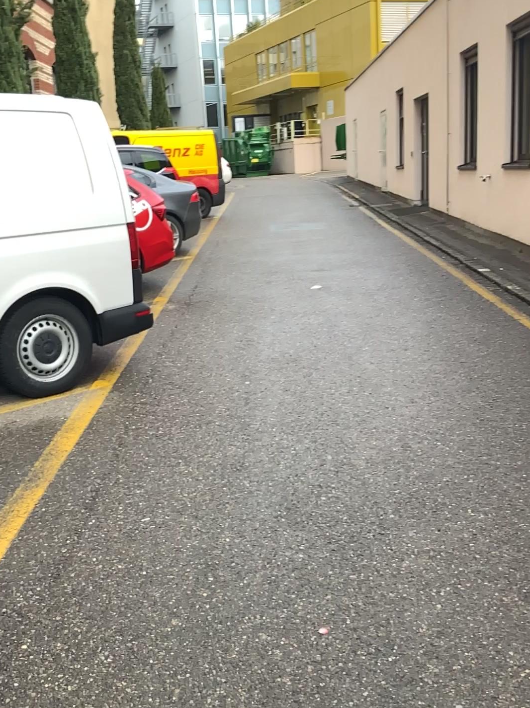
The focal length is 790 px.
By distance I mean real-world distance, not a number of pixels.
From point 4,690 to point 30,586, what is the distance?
0.58 meters

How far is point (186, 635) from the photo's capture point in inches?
101

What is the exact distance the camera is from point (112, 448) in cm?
420

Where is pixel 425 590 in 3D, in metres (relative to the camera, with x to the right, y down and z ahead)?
(0.56, 0.83, 2.79)

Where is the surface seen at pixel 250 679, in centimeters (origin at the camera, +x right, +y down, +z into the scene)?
(-4, 96, 233)

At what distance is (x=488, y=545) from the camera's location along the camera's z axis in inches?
122

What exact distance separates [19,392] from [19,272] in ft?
2.44

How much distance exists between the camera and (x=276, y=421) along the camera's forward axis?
4530 mm

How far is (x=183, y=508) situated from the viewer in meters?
3.48

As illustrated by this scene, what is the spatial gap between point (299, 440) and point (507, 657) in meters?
1.96

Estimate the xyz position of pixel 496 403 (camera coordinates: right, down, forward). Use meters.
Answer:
(1.37, 0.29, 4.76)

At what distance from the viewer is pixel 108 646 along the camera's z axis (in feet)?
8.18

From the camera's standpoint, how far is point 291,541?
3166 millimetres

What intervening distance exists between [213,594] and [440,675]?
2.77 ft

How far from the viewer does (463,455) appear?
13.1 ft

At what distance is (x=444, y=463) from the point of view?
390cm
